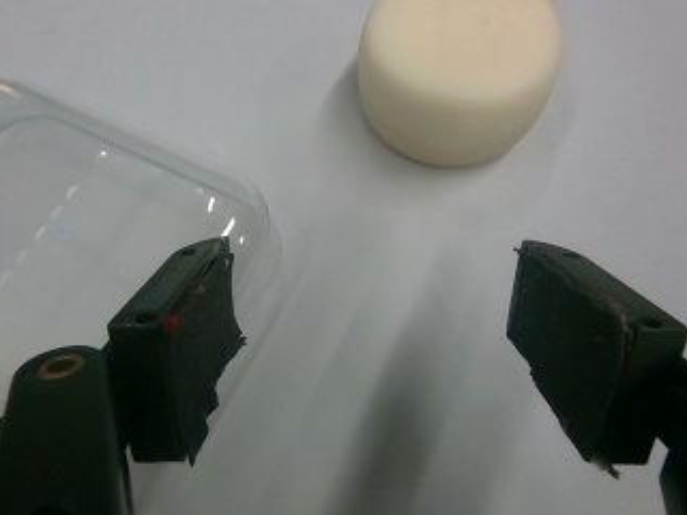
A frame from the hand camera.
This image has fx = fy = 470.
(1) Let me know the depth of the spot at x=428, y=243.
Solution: 15.7 centimeters.
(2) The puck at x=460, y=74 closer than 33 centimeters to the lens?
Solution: Yes.
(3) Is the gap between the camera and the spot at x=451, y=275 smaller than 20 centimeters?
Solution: Yes.
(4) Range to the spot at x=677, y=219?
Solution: 15.7 centimeters.
